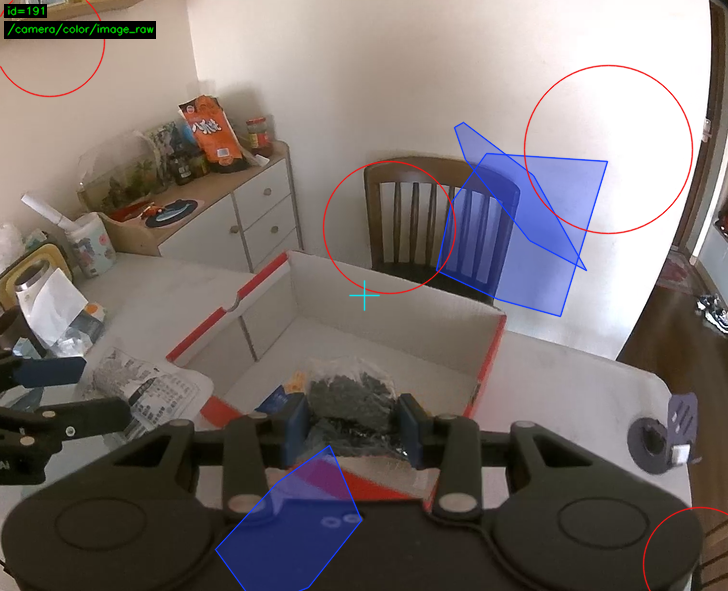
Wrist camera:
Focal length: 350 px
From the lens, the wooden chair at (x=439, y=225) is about 1085 millimetres away.
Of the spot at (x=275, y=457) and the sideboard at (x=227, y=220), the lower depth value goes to the spot at (x=275, y=457).
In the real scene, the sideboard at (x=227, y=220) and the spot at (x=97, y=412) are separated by 854 millimetres, point to point.
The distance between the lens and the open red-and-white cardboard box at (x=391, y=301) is 408 millimetres.
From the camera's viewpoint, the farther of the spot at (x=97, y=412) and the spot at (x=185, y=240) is the spot at (x=185, y=240).
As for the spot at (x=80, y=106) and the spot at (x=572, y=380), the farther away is the spot at (x=80, y=106).
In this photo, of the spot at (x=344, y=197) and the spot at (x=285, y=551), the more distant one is the spot at (x=344, y=197).
